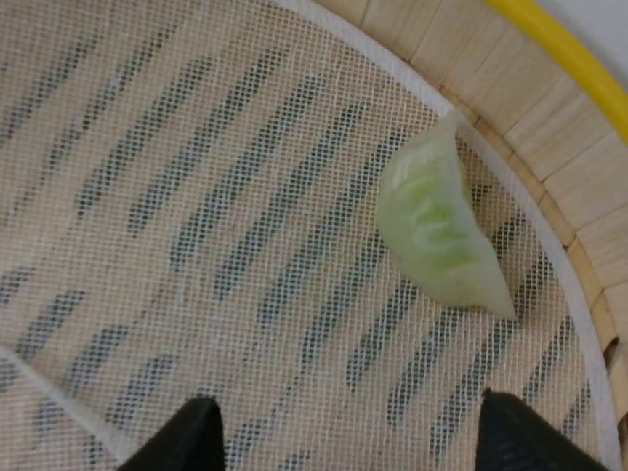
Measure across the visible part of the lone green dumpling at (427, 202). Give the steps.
Physical size ≈ 4.4 cm
Opposite edges: (411, 139), (456, 307)
Size in pixels = √((456 − 411)² + (307 − 139)²) = 174 px
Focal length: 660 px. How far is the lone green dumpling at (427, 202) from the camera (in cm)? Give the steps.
Distance = focal length × physical size / size in pixels = 660 × 4.4 / 174 = 16.7 cm
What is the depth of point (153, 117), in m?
0.165
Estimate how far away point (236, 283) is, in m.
0.160
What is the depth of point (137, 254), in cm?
15.8
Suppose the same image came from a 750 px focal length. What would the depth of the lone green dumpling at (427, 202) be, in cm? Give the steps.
Distance = focal length × physical size / size in pixels = 750 × 4.4 / 174 = 19.0 cm
